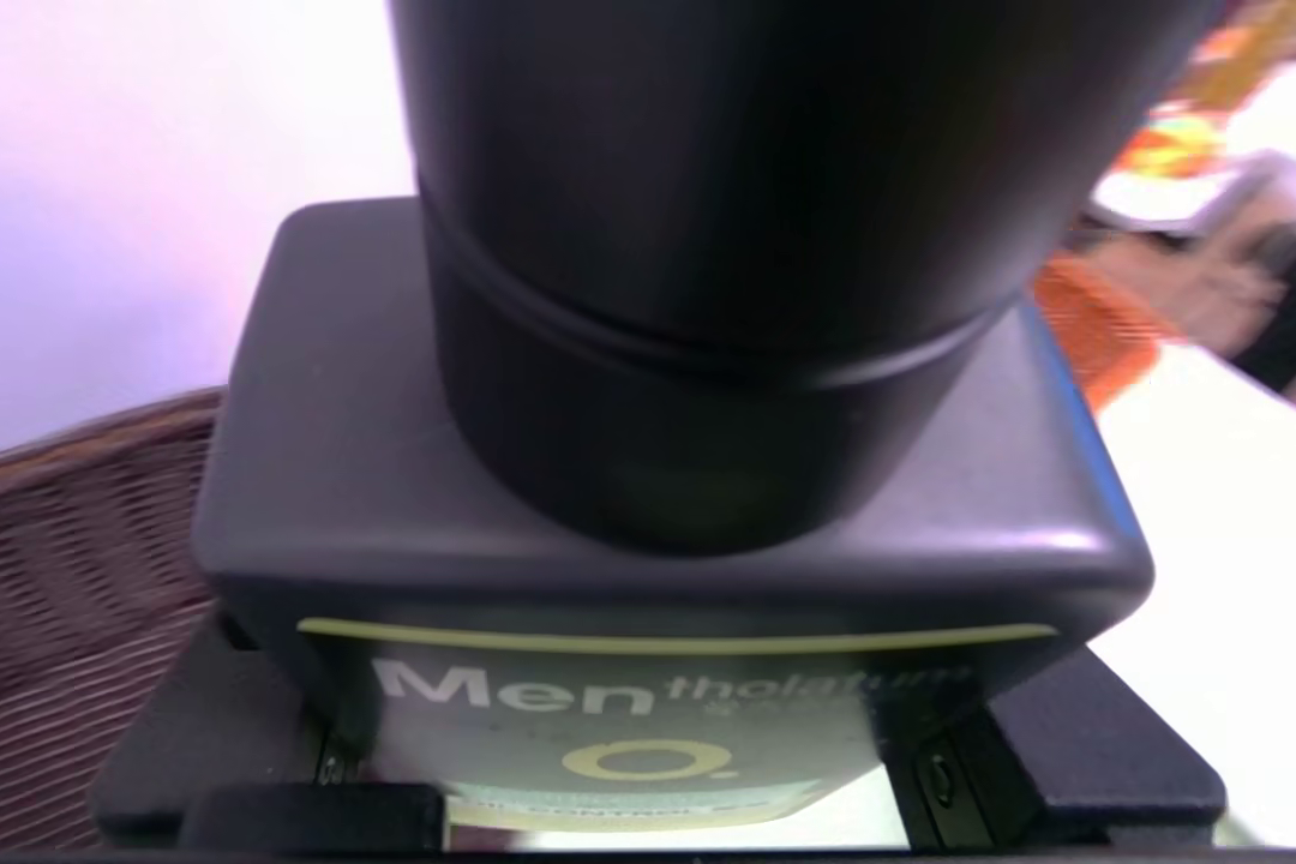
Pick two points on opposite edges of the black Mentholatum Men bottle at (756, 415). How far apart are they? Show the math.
True size: about 9.6 cm
Opposite edges: (225, 415), (1087, 415)
Apparent size = 1087 - 225 = 862 px
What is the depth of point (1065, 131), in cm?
5.0
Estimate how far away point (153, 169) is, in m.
0.233
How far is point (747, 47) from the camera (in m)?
0.044
